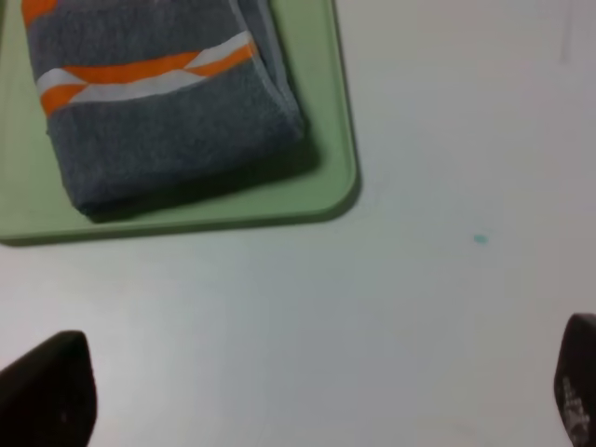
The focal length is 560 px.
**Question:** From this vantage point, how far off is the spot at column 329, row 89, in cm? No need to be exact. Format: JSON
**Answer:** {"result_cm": 43}

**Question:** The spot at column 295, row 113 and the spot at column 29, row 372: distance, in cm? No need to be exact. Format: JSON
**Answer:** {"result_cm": 28}

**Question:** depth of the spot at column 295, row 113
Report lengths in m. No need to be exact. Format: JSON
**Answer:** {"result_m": 0.36}

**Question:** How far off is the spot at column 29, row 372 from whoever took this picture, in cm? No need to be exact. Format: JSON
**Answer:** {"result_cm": 10}

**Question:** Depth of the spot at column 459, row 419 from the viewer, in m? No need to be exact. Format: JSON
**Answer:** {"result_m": 0.34}

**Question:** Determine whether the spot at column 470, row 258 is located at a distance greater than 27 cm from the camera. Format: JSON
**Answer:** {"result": true}

